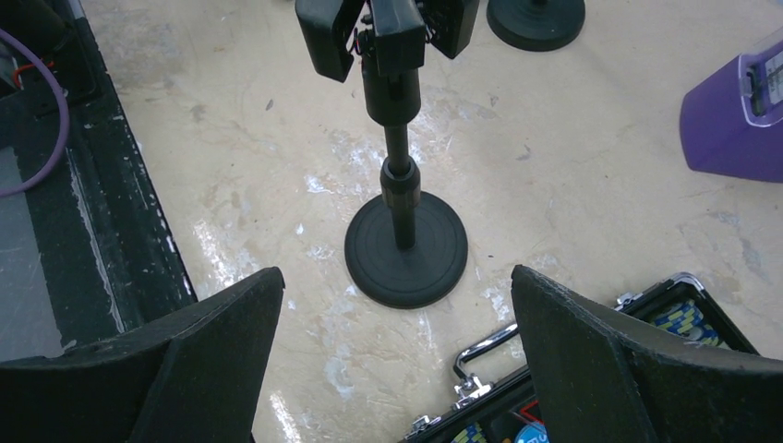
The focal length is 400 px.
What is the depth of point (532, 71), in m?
0.433
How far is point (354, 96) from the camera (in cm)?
42.9
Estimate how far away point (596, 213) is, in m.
0.372
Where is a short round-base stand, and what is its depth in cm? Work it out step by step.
Pixel: (409, 277)
Opposite edges: (346, 256), (467, 246)
Span in pixels = √((467 - 346)² + (256 - 246)²) = 121 px
Real span ≈ 10.8 cm
Depth = focal length · real span / span in pixels = 400 · 10.8 / 121 = 35.7 cm
